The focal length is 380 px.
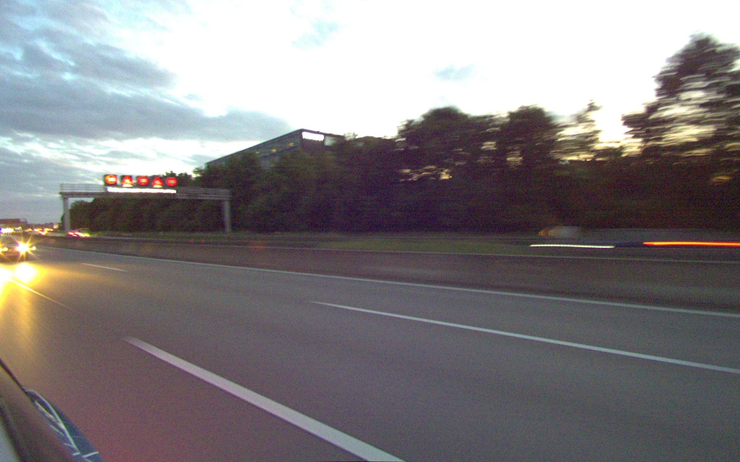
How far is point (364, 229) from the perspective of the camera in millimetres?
47814

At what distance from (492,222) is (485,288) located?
2856cm

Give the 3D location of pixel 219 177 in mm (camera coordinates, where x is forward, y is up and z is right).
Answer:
(74319, 9858, -27941)

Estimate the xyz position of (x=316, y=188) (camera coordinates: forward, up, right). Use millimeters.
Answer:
(54468, 5609, -6775)

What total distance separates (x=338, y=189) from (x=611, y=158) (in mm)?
35449

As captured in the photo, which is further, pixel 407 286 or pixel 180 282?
pixel 180 282

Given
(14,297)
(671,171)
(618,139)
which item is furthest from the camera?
(618,139)

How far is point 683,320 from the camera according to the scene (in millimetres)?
5975

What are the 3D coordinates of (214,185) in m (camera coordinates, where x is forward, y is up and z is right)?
(74.03, 8.24, -28.87)

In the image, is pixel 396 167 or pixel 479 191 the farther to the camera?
pixel 396 167

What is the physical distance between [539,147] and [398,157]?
14926 millimetres

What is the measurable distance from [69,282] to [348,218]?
37.2 metres

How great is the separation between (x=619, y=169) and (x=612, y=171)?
1.95 ft

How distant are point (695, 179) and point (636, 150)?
841cm

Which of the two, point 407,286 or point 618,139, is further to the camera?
point 618,139

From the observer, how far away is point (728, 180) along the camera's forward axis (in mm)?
29634

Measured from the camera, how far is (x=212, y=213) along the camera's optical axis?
73534 mm

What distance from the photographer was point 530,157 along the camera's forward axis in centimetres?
3390

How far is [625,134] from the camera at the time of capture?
31.8 m

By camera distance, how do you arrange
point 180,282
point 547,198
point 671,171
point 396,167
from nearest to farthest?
point 180,282
point 671,171
point 547,198
point 396,167

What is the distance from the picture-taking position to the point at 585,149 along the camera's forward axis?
1278 inches

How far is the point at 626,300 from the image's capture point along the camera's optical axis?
7754mm

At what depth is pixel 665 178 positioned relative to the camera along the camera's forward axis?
2955 centimetres
